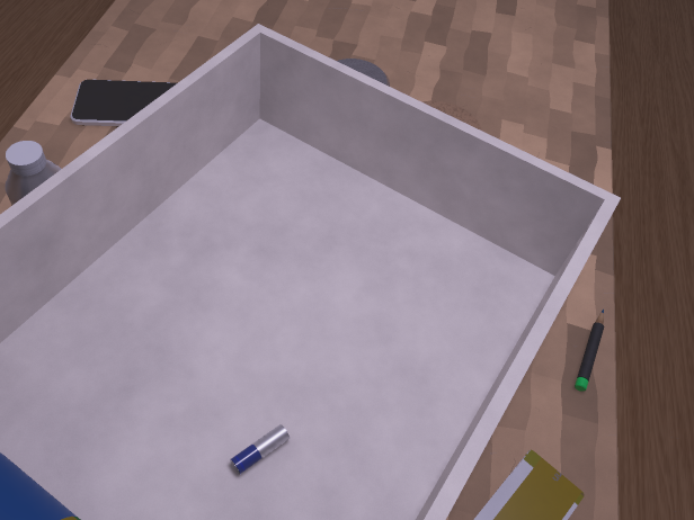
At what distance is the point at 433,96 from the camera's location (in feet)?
2.73

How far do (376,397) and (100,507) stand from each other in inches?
9.50

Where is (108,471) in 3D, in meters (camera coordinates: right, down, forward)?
(-0.190, 0.168, 0.504)

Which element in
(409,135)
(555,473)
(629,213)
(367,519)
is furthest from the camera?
(629,213)

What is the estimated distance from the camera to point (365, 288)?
0.64 meters

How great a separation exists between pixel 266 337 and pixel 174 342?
8.4 centimetres

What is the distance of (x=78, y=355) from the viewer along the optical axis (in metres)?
0.56

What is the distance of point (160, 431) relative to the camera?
20.80 inches

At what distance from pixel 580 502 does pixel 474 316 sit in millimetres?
184

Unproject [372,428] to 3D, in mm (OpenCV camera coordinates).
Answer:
(21, 144, 553)

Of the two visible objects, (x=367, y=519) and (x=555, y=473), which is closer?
(x=367, y=519)

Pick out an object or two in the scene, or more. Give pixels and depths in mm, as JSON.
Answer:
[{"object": "pen", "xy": [589, 353], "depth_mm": 614}, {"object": "card", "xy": [528, 510], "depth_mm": 529}, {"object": "battery", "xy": [259, 449], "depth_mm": 515}]

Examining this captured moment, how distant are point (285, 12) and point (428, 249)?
1.446 feet

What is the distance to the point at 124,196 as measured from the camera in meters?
0.61

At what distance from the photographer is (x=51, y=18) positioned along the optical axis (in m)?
2.13

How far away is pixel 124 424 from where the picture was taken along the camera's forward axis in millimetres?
528

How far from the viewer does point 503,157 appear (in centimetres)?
61.0
